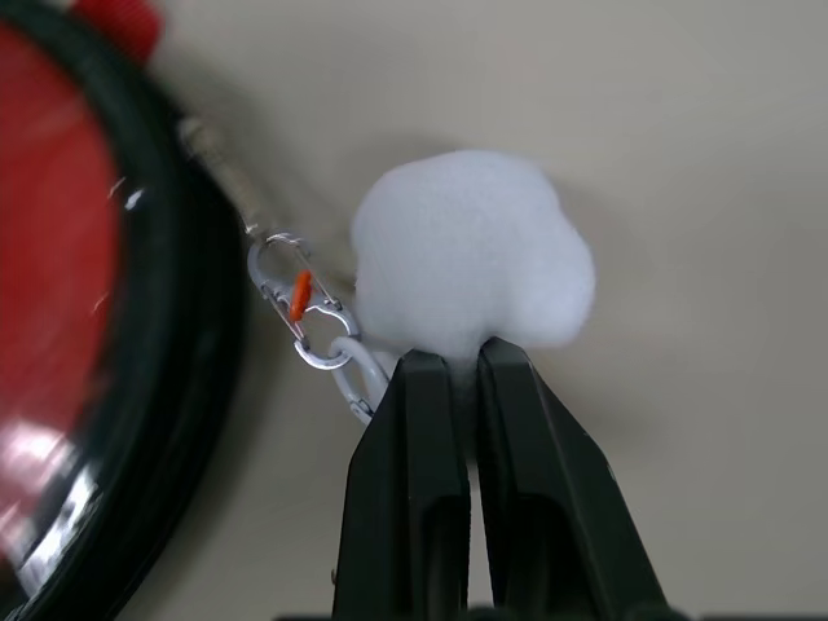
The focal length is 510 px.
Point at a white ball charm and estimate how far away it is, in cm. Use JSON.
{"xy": [468, 254], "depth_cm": 8.8}
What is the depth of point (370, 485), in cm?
6.3
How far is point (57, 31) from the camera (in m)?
0.128
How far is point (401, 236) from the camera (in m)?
0.091
